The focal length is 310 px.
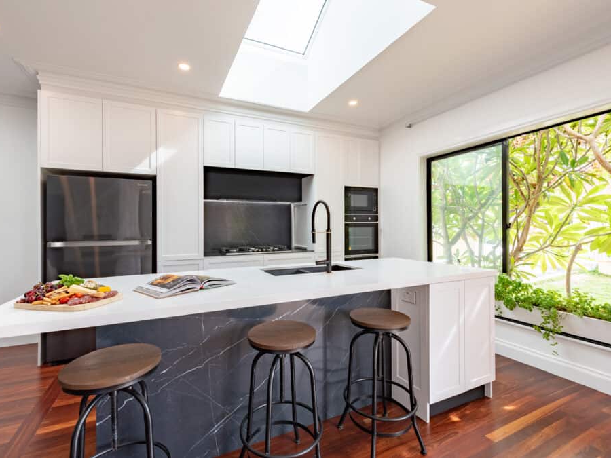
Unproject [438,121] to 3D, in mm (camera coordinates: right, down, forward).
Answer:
(1549, -1271, 3719)

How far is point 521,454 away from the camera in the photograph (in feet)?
5.59

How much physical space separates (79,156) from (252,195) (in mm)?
1874

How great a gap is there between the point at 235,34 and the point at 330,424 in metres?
2.80

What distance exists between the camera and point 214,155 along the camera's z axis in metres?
3.53

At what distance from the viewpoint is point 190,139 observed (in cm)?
339

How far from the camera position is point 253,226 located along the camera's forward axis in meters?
4.13

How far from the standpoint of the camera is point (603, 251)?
110 inches

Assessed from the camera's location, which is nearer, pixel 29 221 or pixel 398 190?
pixel 29 221

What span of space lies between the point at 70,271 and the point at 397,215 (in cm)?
379

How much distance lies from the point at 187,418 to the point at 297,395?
0.63 m

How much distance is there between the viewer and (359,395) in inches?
82.6

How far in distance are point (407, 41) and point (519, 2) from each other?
2.28ft

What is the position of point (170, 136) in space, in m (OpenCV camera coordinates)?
(-1.47, -0.99, 3.29)

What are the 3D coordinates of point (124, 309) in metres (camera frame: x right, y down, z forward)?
(-0.68, 0.30, 1.14)

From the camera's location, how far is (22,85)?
2.98m

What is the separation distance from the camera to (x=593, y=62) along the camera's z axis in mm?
2449

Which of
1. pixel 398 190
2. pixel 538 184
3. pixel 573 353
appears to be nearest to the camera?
pixel 573 353

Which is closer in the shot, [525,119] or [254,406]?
[254,406]

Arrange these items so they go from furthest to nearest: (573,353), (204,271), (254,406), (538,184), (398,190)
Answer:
(398,190)
(538,184)
(573,353)
(204,271)
(254,406)

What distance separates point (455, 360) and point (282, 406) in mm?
1155

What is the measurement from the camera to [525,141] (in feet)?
10.8

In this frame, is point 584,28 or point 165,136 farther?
point 165,136
